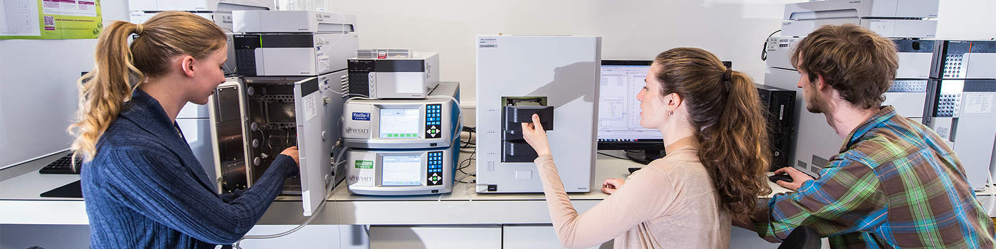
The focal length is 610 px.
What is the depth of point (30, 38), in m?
2.19
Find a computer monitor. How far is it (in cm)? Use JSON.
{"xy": [627, 111], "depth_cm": 229.7}
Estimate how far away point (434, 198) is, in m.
1.93
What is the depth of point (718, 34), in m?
2.72
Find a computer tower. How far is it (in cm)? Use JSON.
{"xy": [779, 122], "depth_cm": 216.8}
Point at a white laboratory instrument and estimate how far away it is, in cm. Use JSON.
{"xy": [542, 94], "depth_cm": 181.7}
